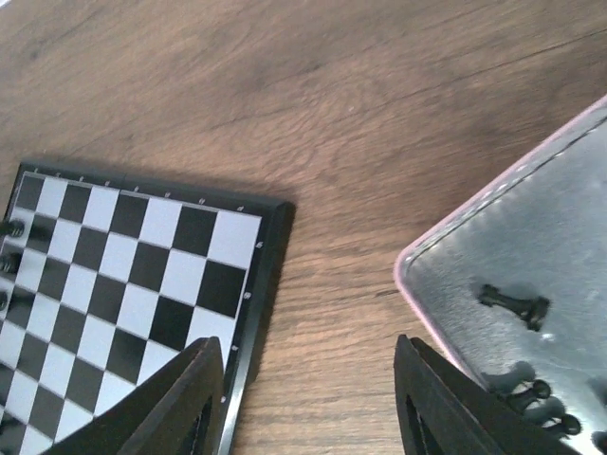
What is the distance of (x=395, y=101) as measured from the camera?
0.738 feet

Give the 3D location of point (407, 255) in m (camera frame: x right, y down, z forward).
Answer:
(0.049, 0.013, 0.173)

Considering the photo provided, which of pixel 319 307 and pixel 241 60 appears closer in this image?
pixel 319 307

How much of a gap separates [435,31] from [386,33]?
0.03 meters

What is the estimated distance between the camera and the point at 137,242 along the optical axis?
26.7 centimetres

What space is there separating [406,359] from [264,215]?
0.498 ft

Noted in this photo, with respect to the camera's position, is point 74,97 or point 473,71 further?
point 74,97

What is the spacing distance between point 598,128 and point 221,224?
0.21 m

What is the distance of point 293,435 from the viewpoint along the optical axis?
0.22m

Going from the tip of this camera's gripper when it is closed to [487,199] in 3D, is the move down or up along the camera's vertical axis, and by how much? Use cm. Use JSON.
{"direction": "up", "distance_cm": 4.9}

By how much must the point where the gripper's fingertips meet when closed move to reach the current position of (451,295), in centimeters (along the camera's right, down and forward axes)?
(7.7, 0.1, 9.8)

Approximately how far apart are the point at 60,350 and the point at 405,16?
0.34m

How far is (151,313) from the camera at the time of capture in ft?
0.83

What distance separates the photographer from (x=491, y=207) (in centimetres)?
19.3

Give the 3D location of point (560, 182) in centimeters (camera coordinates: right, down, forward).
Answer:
(12.9, -2.2, 18.3)

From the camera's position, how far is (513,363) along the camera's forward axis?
17.8 centimetres

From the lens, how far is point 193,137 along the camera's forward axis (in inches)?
11.19

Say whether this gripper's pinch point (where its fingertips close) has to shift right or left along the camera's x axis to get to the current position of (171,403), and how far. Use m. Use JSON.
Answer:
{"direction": "left", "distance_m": 0.025}

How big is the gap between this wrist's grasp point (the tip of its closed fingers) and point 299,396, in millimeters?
141

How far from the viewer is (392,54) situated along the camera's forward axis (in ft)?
0.76

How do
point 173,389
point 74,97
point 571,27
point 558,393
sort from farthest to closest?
point 74,97, point 571,27, point 558,393, point 173,389

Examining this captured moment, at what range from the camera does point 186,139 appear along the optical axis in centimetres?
28.6

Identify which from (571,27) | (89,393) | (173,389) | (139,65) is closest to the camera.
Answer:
(173,389)

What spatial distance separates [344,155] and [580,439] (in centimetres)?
18.3

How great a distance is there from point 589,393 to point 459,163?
125 mm

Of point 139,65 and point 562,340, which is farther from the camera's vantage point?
point 139,65

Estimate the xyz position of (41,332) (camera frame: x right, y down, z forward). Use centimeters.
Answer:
(-20.8, 8.4, 29.3)
